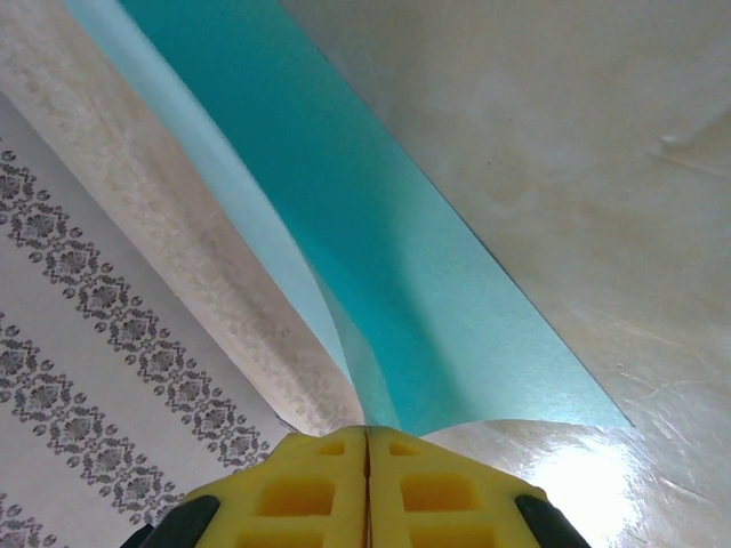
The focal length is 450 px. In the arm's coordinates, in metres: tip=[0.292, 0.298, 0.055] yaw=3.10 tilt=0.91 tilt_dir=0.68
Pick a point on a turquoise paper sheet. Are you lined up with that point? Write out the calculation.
Turquoise paper sheet: pixel (440, 345)
Spot straight below the gripper: (488, 318)
Error right in the image: about -0.009 m
Error up in the image: about -0.026 m
Image right, in the arm's axes = (cos(yaw), sin(yaw)) = (cos(3.10), sin(3.10)) = (-0.999, 0.042)
Image up, in the arm's axes = (-sin(yaw), cos(yaw)) = (-0.042, -0.999)
Move = error right * image right + error up * image up = -0.009 * (-0.999, 0.042) + (-0.026) * (-0.042, -0.999) = (0.010, 0.026) m
Target = tip + move = (0.292, 0.298) + (0.010, 0.026) = (0.302, 0.324) m
Length of the move = sqrt(0.010^2 + 0.026^2) = 0.028 m
Lined up (within 0.02 m)? 0.028 >= 0.02, so no
